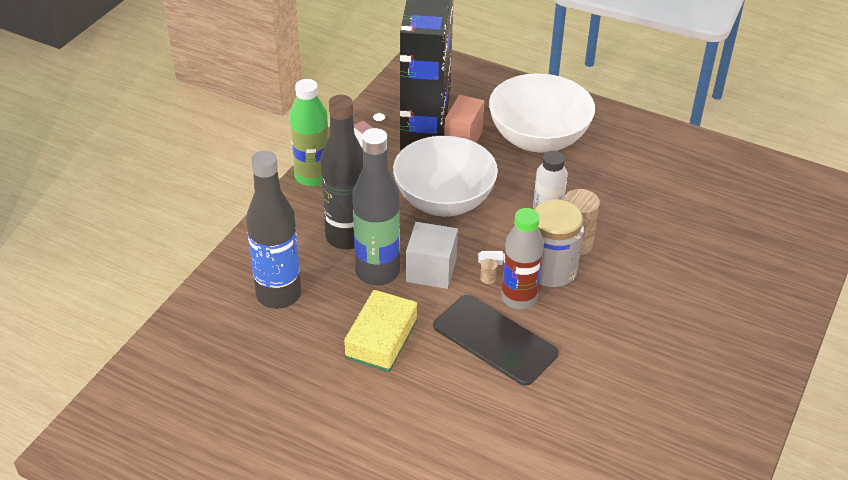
Depth to the jar at pixel 560,241, please. Use cm. Tell me briefly.

Looks like 149 centimeters.

What is the depth value of the box at pixel 425,68? Use cm. Tell me briefly.

Somewhere near 164 centimeters.

Report the depth value at the block at pixel 465,118. Use cm. Answer in a sentence.

The depth is 171 centimeters.

I want the depth gap: how far behind the bottle at pixel 550,178 is the point at 779,125? Use cm. Answer in a sentence.

That's about 162 centimeters.

Estimate the distance that separates the point at 779,125 and the jar at pixel 560,241. Use cm. Tell me briefly.

Straight line: 194 centimeters.

In three-dimensional space, how far apart are the box at pixel 425,68 and the block at pixel 465,118? Use cm. Tell me briefly.

Straight line: 11 centimeters.

Find the depth of the point at 364,202. Use cm. Answer in a sentence.

The depth is 145 centimeters.

depth from camera for the point at 415,314
Use cm. Tell me briefly.

Approximately 149 centimeters.

